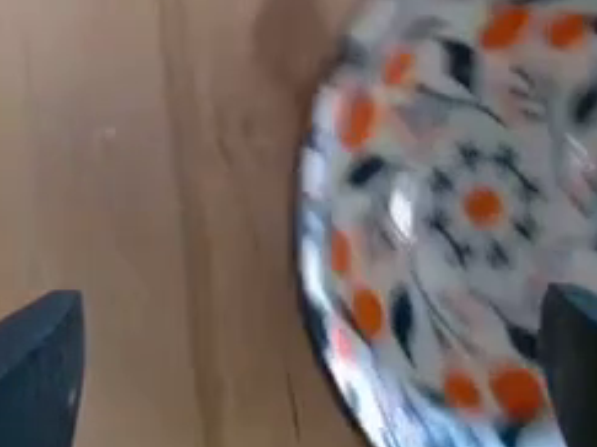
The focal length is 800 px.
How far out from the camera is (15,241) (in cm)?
17.1

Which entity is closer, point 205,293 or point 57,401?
point 57,401

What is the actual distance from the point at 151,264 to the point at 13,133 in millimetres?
42

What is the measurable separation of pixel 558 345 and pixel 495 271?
93mm

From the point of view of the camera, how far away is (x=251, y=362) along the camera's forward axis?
0.618 ft

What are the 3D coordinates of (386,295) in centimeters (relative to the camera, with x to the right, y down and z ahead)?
(2.0, 1.7, 18.8)

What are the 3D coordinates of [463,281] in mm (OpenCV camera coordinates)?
(39, 14, 195)

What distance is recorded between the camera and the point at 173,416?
18.4cm

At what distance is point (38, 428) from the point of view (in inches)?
3.37

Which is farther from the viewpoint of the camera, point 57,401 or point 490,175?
point 490,175

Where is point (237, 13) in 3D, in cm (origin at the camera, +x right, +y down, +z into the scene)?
(-1.4, -4.9, 18.1)

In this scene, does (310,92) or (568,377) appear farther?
(310,92)

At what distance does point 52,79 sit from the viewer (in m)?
0.170

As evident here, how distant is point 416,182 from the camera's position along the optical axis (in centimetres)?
19.1

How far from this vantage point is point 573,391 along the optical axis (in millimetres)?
100

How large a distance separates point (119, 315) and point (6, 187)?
0.124 ft

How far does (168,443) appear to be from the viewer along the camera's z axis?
0.604ft

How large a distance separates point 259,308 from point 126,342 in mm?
32

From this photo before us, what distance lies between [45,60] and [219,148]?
0.044 meters

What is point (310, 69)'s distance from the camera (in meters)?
0.187

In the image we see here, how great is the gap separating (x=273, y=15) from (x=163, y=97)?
3.2 centimetres
